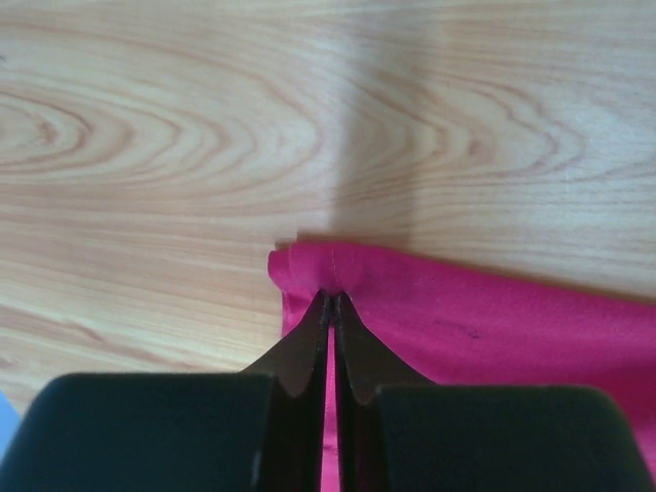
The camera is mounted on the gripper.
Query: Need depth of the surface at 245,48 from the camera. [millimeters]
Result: 112 mm
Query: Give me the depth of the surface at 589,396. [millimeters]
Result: 33 mm
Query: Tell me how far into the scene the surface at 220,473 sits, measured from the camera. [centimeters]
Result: 2.9 cm
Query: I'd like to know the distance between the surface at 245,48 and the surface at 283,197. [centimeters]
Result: 4.6 cm
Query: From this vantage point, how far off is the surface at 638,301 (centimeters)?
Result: 12.2 cm
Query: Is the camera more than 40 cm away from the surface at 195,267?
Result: no
